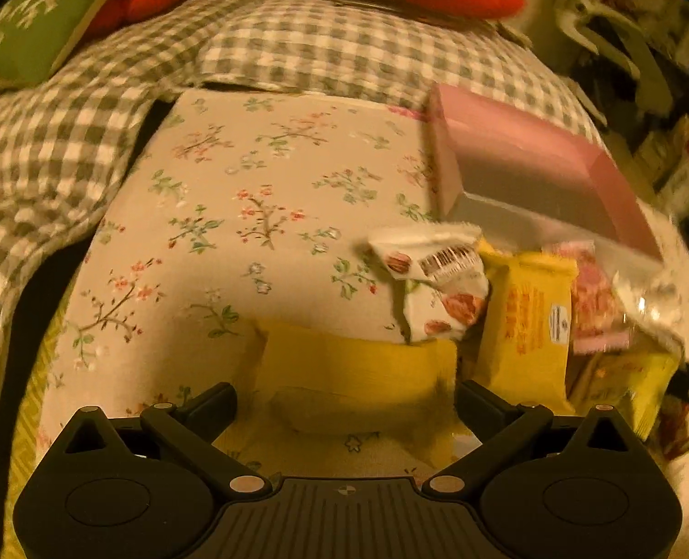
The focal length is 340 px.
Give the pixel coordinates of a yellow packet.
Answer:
(357, 361)

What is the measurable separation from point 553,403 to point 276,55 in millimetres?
394

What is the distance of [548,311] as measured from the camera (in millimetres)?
163

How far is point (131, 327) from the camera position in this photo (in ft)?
0.58

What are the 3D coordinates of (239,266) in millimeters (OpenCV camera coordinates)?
(-67, -9, 211)

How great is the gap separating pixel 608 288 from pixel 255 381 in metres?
0.23

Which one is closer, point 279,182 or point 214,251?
point 214,251

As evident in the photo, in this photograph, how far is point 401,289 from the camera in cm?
22.2

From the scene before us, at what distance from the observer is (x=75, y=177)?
0.655ft

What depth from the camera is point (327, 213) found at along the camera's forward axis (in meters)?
0.25

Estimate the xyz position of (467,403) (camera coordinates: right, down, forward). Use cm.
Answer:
(4.7, 4.7, 11.7)

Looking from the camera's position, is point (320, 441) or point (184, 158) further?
point (184, 158)

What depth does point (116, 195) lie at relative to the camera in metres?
0.22

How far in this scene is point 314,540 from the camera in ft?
0.14

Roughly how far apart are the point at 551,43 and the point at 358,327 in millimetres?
2444

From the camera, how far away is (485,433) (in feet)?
0.34

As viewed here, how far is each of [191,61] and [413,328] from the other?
38.5cm

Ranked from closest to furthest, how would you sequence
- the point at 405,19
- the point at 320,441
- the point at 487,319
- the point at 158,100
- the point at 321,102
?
1. the point at 320,441
2. the point at 487,319
3. the point at 158,100
4. the point at 321,102
5. the point at 405,19
